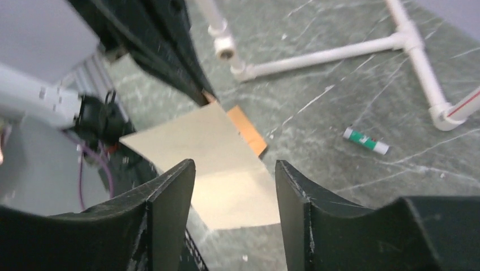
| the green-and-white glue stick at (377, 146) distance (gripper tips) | 40 cm |
